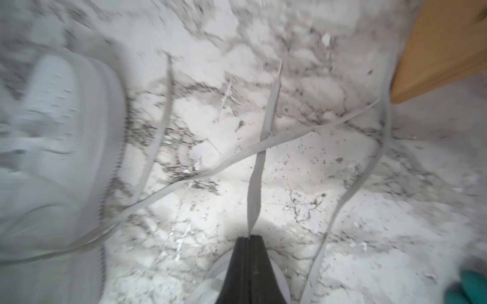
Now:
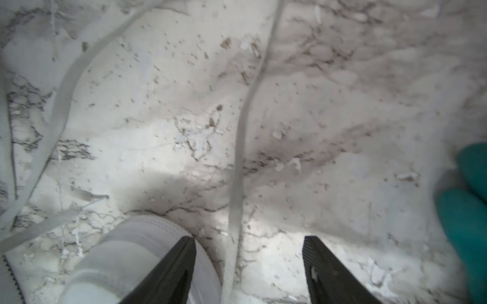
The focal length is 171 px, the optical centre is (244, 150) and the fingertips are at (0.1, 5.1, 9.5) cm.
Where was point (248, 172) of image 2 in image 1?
[331, 241]
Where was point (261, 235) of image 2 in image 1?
[328, 285]
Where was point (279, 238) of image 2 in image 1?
[339, 291]
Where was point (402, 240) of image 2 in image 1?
out of view
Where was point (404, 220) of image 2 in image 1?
[423, 302]
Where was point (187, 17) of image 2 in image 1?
[319, 135]
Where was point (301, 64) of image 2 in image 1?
[381, 189]
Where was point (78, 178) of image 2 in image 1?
[200, 204]
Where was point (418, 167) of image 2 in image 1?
[437, 272]
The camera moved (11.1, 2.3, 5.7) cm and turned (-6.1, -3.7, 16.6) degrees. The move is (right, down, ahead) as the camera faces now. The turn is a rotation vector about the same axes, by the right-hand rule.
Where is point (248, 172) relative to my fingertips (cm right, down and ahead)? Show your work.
Match in image 1: (331, 241)
Lens distortion: small
Without the rotation = (331, 241) rotated by (6.1, 3.7, -16.6) degrees = (361, 193)
Disparity in x = 361 - 248 = 113 px
Pixels from centre = 361 - 244 = 117 px
Depth = (focal length * move right - pixels from centre * move ahead) / disparity = (171 * 11.1 - 117 * 5.7) / 113 = (1898.1 - 666.9) / 113 = 1231.2 / 113 = 10.9 cm
Right of the camera = (x - centre x) * depth / focal length = (248 - 244) * 10.9 / 171 = 0.3 cm
Down from the camera = (y - centre y) * depth / focal length = (172 - 150) * 10.9 / 171 = 1.4 cm
From the fingertips = (right, down, depth) - fingertips = (0.3, 1.4, 10.9) - (0.1, 5.1, 9.5) = (0.2, -3.7, 1.4) cm
Between the fingers? no
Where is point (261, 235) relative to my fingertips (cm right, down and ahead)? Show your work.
Match in image 1: (328, 285)
Lens distortion: small
Without the rotation = (328, 285) rotated by (6.1, 3.7, -16.6) degrees = (368, 233)
Disparity in x = 368 - 261 = 107 px
Pixels from centre = 368 - 244 = 124 px
Depth = (focal length * move right - pixels from centre * move ahead) / disparity = (171 * 11.1 - 124 * 5.7) / 107 = (1898.1 - 706.8) / 107 = 1191.3 / 107 = 11.1 cm
Right of the camera: about 1.1 cm
Down from the camera: about 5.1 cm
From the fingertips = (right, down, depth) - fingertips = (1.1, 5.1, 11.1) - (0.1, 5.1, 9.5) = (1.0, 0.0, 1.6) cm
Between the fingers? maybe
